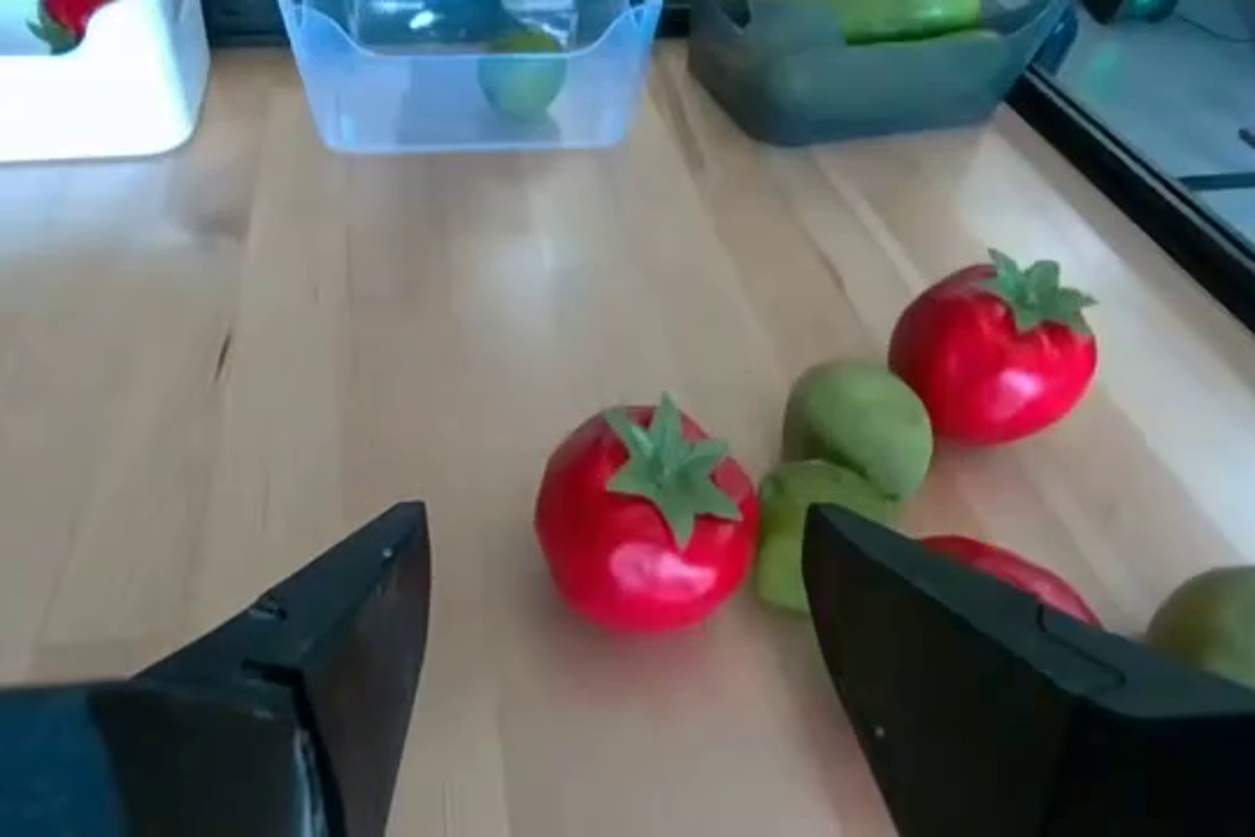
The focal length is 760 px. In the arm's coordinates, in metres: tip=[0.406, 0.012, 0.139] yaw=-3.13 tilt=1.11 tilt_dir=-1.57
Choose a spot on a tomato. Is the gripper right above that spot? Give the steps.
Tomato: pixel (993, 352)
Where the gripper would land: (570, 827)
Gap right in the image ≈ 0.151 m
Gap up in the image ≈ 0.142 m
Image right, in the arm's axes = (cos(yaw), sin(yaw)) = (cos(-3.13), sin(-3.13)) = (-1.000, -0.012)
Image up, in the arm's axes = (-sin(yaw), cos(yaw)) = (0.012, -1.000)
Move = gap right × image right + gap up × image up = 0.151 × (-1.000, -0.012) + 0.142 × (0.012, -1.000) = (-0.149, -0.144) m
Goal = tip + move = (0.406, 0.012) + (-0.149, -0.144) = (0.257, -0.132) m
Distance to move = √((-0.149)² + (-0.144)²) = 0.207 m
Lined up (within 0.02 m)? 0.207 ≥ 0.02, so no
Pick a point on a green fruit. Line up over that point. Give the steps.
Green fruit: pixel (858, 426)
Where the gripper would land: (570, 827)
Gap right in the image ≈ 0.100 m
Gap up in the image ≈ 0.119 m
Image right, in the arm's axes = (cos(yaw), sin(yaw)) = (cos(-3.13), sin(-3.13)) = (-1.000, -0.012)
Image up, in the arm's axes = (-sin(yaw), cos(yaw)) = (0.012, -1.000)
Move = gap right × image right + gap up × image up = 0.100 × (-1.000, -0.012) + 0.119 × (0.012, -1.000) = (-0.099, -0.120) m
Goal = tip + move = (0.406, 0.012) + (-0.099, -0.120) = (0.307, -0.108) m
Distance to move = √((-0.099)² + (-0.120)²) = 0.156 m
Lined up before the move (within 0.02 m)? 0.156 ≥ 0.02, so no
